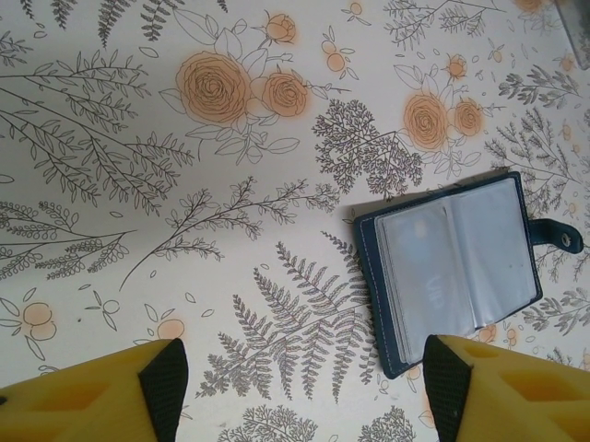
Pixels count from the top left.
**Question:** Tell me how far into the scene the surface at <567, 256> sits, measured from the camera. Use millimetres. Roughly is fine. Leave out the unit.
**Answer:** 308

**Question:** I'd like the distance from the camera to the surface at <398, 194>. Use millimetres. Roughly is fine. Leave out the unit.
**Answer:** 240

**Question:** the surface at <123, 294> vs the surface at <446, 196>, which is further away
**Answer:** surface at <446, 196>

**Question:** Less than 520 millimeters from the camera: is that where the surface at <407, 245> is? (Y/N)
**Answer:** Y

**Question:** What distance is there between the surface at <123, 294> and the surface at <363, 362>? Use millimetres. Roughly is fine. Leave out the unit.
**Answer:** 145

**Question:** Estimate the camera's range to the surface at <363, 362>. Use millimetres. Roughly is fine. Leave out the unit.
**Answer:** 223

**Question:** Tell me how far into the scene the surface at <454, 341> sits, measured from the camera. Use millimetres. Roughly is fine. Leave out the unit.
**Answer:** 84

